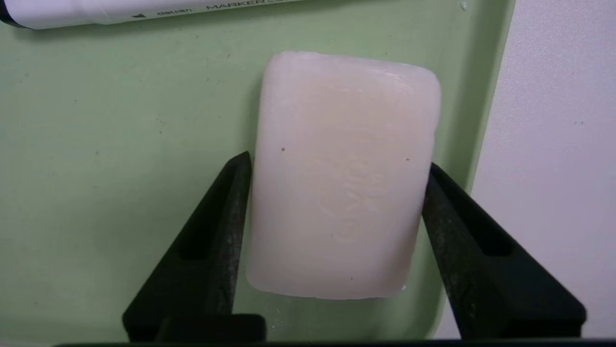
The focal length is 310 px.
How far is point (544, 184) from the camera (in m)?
0.14
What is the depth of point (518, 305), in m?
0.07
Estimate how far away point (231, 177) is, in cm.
11.0
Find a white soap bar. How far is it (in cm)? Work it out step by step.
Pixel: (344, 178)
Edge pixels: (327, 299), (355, 57)
Size in the image = √((355 − 327)² + (299 − 57)²) = 244 px
Physical size ≈ 8.4 cm
Depth = focal length × physical size ÷ size in the image = 310 × 8.4 ÷ 244 = 10.7 cm
